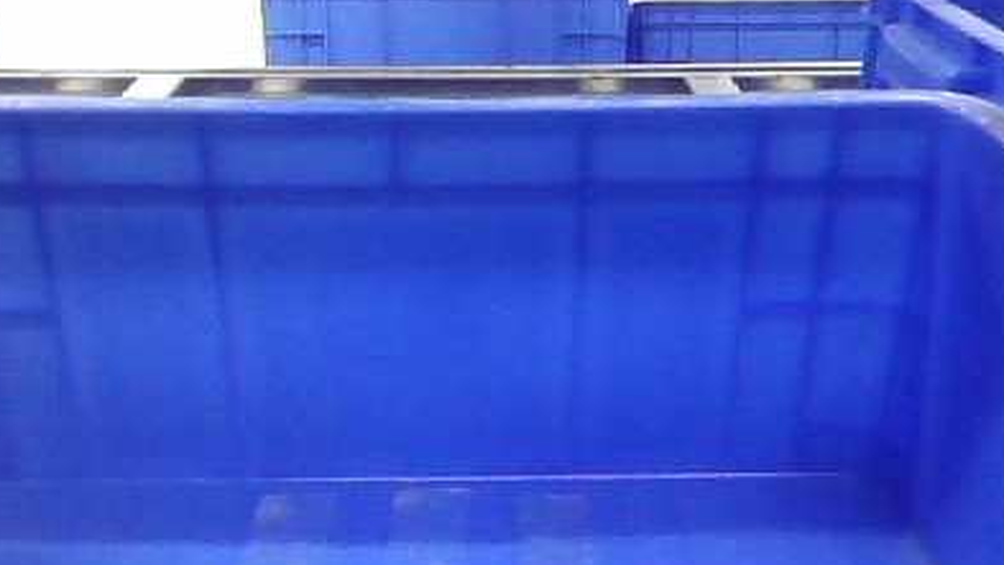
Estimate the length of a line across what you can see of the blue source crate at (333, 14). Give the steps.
Real size ≈ 42.6 cm
Edges: (264, 12), (627, 12)
Size in the image = 627 - 264 = 363 px
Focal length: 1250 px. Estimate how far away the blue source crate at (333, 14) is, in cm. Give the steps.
Distance = focal length * real size / size in the image = 1250 * 42.6 / 363 = 146.7 cm
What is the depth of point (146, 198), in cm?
46.5
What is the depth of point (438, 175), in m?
0.46
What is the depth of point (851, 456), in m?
0.53
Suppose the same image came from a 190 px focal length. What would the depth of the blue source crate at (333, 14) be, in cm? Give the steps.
Distance = focal length * real size / size in the image = 190 * 42.6 / 363 = 22.3 cm
